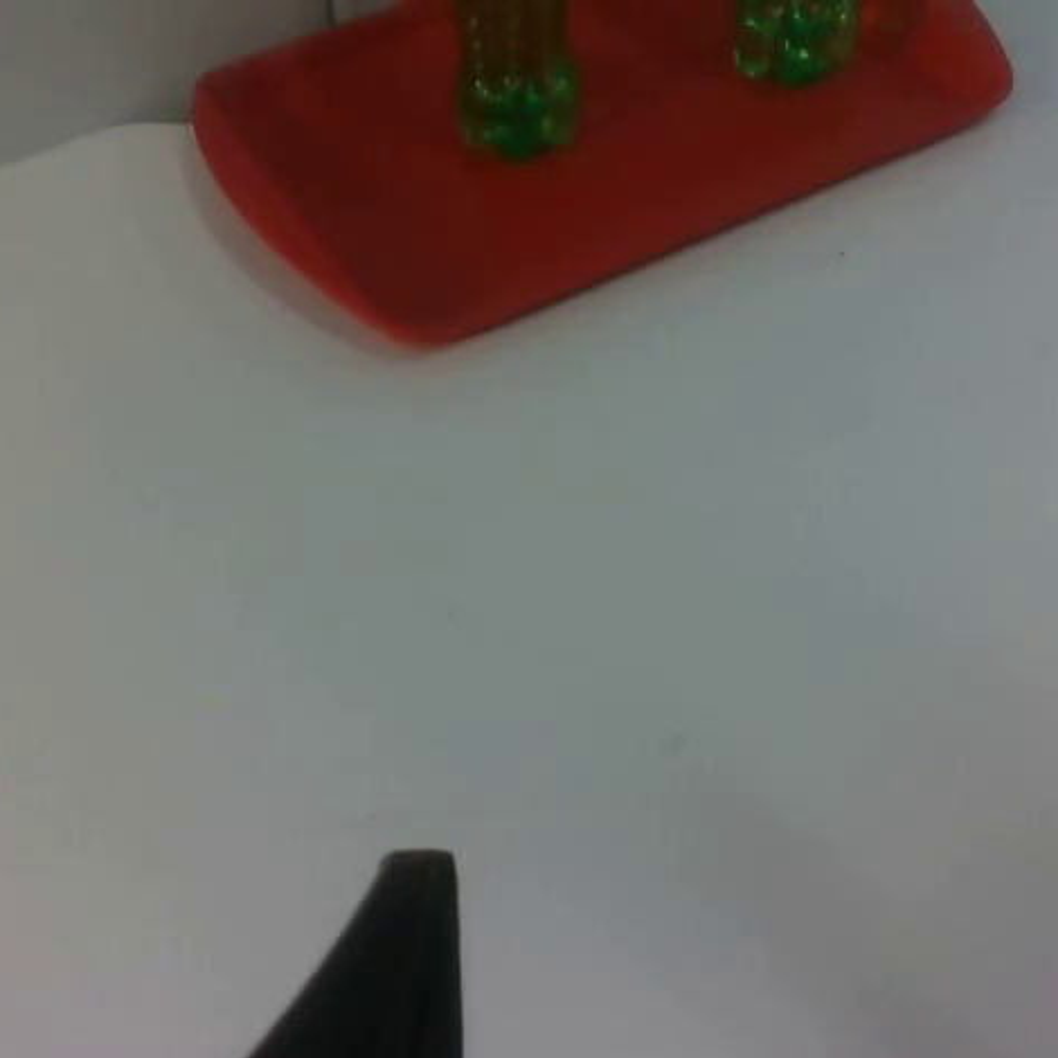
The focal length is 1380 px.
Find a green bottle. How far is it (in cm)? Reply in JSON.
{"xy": [516, 73], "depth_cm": 65.4}
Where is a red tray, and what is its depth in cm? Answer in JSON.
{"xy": [327, 133], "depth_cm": 71.2}
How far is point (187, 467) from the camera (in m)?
0.571
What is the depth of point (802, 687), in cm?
48.1
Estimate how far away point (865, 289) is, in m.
0.615
